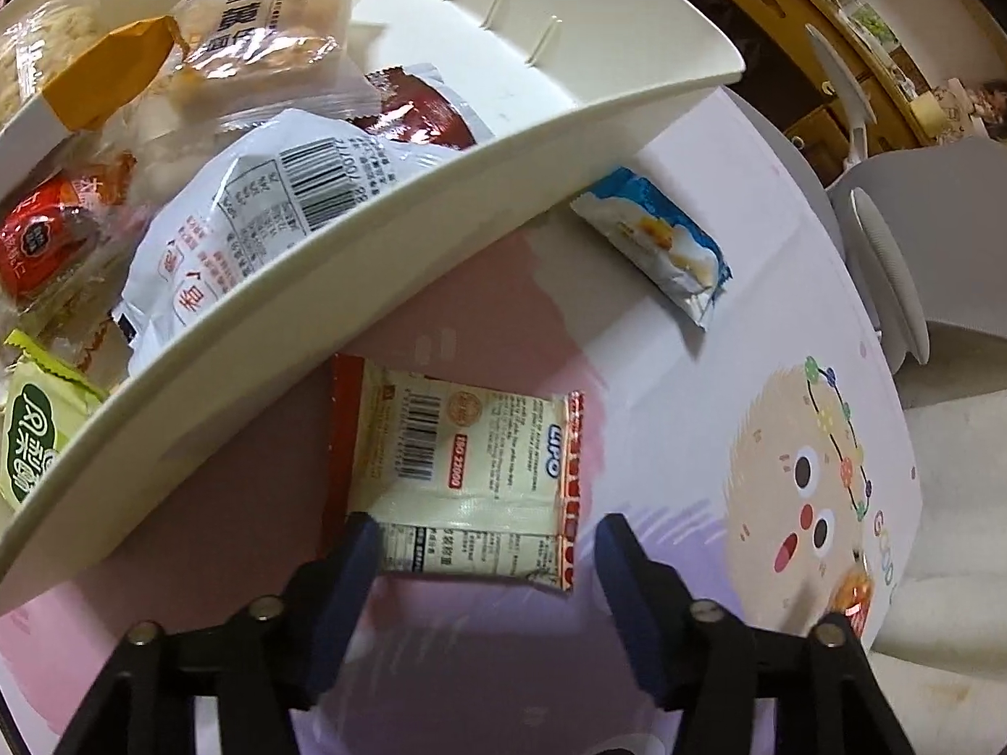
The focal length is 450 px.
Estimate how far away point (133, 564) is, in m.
0.111
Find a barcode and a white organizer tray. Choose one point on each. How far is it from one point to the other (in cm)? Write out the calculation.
Barcode: at (421, 408), depth ≈ 14.7 cm
White organizer tray: at (562, 42), depth ≈ 16.3 cm
Gap across the image ≈ 19.1 cm
Depth gap = 16.3 - 14.7 = 1.6 cm
Straight-line distance = √(gap across the image² + depth gap²) = √(19.1² + 1.6²) = 19.2 cm
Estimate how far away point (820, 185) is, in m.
0.594
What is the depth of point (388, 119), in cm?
13.8
